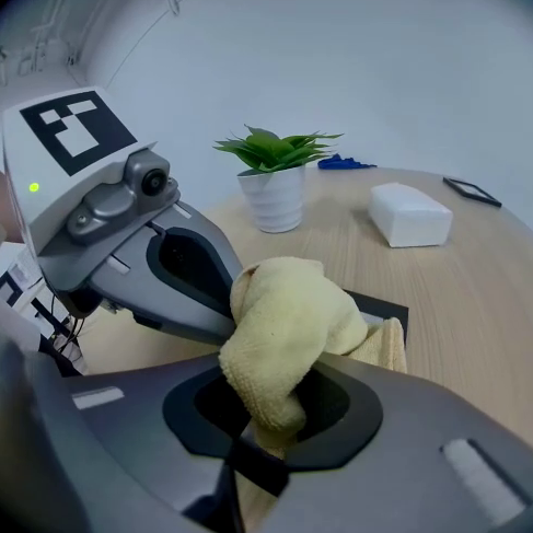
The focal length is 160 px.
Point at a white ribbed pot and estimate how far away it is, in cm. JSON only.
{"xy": [276, 204], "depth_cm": 23.1}
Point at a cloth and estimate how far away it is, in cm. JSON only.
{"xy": [284, 332], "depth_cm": 7.2}
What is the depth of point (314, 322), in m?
0.077
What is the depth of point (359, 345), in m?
0.110
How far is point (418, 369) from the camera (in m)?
0.088
